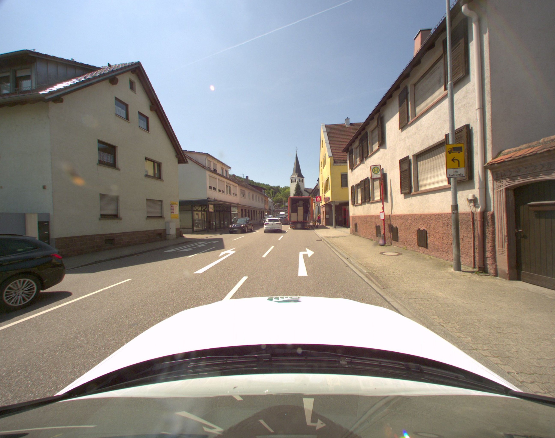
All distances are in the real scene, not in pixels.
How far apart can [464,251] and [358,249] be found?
3.68m

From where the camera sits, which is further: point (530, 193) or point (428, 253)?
point (428, 253)

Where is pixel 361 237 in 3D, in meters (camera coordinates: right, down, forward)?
(5.06, 1.23, 13.12)

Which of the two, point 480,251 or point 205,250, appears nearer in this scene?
point 480,251

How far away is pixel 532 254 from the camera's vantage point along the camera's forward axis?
4.13 metres

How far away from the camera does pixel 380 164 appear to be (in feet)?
34.3

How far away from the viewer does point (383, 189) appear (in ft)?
32.3

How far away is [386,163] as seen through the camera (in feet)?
32.0

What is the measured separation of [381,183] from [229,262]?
7.42m

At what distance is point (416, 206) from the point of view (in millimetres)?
7563

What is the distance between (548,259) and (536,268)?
11.8 inches

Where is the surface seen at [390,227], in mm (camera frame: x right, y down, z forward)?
(4989, 447, 9481)

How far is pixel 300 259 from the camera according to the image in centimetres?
756

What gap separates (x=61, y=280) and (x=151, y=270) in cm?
215

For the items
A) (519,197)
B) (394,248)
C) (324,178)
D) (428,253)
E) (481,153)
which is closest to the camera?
(519,197)

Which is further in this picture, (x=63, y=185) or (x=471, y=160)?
(x=63, y=185)

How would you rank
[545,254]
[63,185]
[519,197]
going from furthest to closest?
[63,185] > [519,197] > [545,254]

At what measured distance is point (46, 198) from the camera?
9.23 m

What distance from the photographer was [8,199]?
9.49 m

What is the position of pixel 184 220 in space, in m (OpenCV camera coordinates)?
(-11.01, 0.35, 23.47)

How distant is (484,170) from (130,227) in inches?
652

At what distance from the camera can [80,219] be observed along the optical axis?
10.3 m

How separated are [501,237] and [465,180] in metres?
1.62
